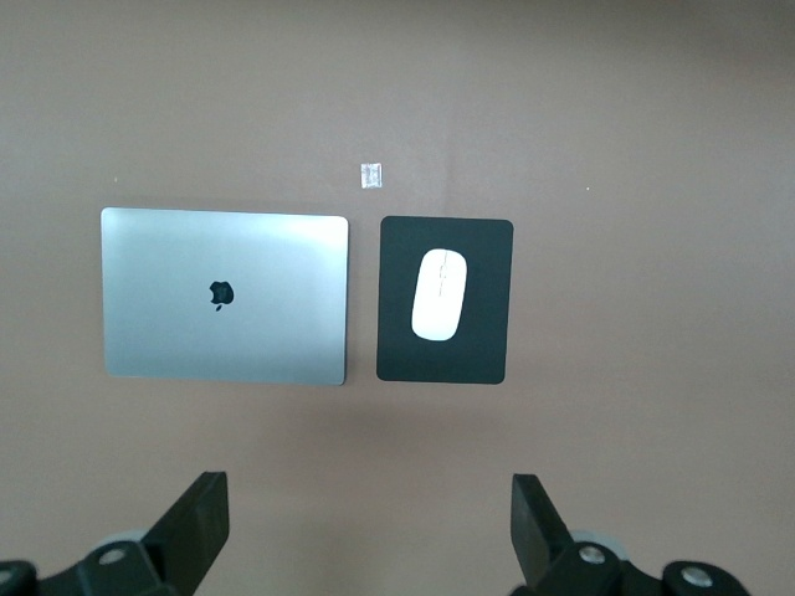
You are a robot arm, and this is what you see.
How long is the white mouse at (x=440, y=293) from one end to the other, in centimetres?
11.5 centimetres.
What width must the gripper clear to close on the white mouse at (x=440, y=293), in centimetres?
Roughly 6.2 centimetres.
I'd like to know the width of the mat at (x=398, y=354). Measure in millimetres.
162 millimetres or so.
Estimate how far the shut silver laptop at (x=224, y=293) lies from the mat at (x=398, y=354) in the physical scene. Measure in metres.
approx 0.229 metres
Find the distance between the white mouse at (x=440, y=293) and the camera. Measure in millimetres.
Around 603 millimetres.
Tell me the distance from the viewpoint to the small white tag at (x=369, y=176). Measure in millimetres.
It's 588 millimetres away.
